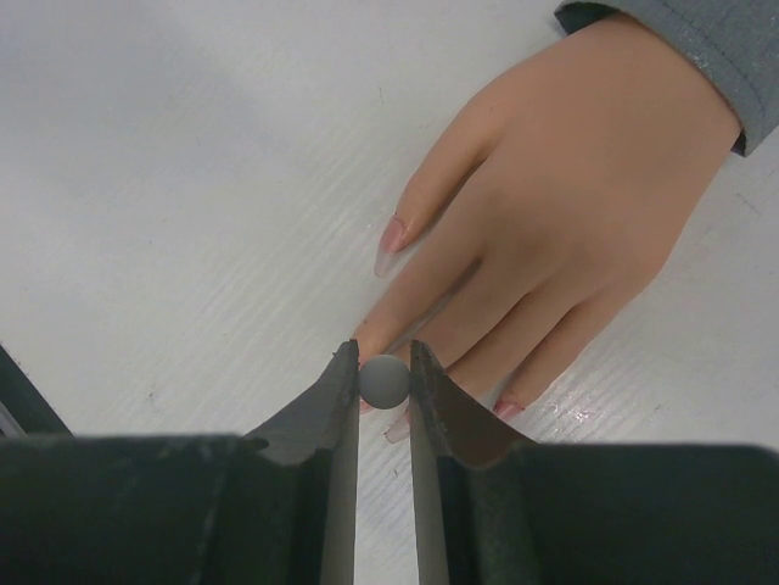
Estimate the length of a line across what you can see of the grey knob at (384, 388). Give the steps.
Actual span ≈ 1.5 cm
Endpoints: (384, 355), (384, 408)
Span in pixels = 408 − 355 = 53 px
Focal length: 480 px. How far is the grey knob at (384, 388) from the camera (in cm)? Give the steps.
Distance from the camera = focal length × actual span ÷ span in pixels = 480 × 1.5 ÷ 53 = 13.6 cm
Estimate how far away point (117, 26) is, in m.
0.222
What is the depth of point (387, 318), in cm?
17.6
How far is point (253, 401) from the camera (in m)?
0.204
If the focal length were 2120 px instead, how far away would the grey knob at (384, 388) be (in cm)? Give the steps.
Distance from the camera = focal length × actual span ÷ span in pixels = 2120 × 1.5 ÷ 53 = 60.0 cm
